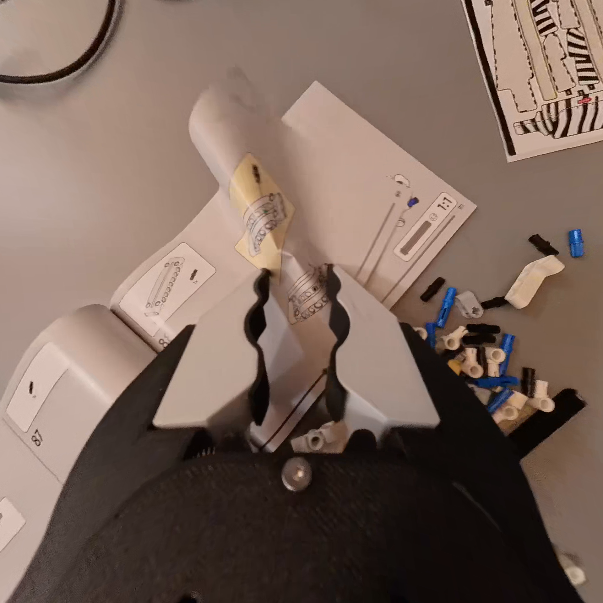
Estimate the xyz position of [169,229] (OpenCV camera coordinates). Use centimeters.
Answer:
(-8.2, -4.5, 15.7)

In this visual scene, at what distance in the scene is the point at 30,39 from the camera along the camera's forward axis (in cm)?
17.1

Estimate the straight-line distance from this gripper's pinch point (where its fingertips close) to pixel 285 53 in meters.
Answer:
0.15

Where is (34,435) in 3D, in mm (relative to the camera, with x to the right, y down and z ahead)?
(-133, 67, 126)

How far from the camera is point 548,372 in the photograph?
144 mm

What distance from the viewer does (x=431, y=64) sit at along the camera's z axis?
160 millimetres

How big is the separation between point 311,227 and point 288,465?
12.8 centimetres

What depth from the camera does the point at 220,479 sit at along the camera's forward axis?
0.161 ft

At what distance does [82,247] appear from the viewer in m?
0.16

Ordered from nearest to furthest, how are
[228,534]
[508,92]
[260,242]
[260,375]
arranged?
[228,534]
[260,375]
[260,242]
[508,92]

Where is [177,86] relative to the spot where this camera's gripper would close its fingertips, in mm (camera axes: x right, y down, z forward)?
(-81, -126, 13)

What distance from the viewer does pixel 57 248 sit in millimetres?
160

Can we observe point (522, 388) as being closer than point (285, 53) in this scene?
Yes

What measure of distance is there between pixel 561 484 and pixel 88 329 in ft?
0.86

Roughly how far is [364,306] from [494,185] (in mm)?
125

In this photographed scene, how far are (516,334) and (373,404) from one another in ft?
0.43

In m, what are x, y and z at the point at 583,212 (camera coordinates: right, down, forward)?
(0.167, -0.053, 0.150)

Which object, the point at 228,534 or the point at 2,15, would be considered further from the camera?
the point at 2,15

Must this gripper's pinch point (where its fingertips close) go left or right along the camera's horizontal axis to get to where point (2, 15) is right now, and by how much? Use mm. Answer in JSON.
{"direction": "left", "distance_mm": 205}

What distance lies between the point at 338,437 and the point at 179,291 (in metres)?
0.12

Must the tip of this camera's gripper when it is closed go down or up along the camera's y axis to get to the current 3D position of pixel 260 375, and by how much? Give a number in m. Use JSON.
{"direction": "down", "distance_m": 0.036}

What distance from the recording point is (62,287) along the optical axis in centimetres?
15.8

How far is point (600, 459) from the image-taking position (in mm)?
139

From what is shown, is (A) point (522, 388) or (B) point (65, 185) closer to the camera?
(A) point (522, 388)

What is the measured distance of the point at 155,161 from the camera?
0.16 meters

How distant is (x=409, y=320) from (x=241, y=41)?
0.21 metres

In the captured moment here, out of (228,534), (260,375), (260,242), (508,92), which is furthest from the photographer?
(508,92)
